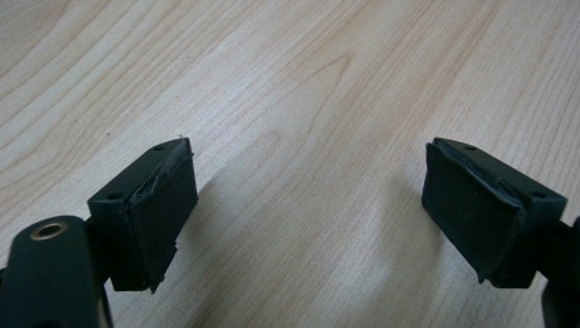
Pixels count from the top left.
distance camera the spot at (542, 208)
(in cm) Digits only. 6.1
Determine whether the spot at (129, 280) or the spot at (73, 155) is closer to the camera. spot at (129, 280)
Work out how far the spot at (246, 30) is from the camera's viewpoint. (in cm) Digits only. 13.3
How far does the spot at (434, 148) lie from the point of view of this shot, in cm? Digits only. 8.7
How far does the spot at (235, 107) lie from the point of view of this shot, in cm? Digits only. 11.6
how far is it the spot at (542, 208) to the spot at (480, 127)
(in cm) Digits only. 6.2
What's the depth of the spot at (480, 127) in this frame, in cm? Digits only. 11.3
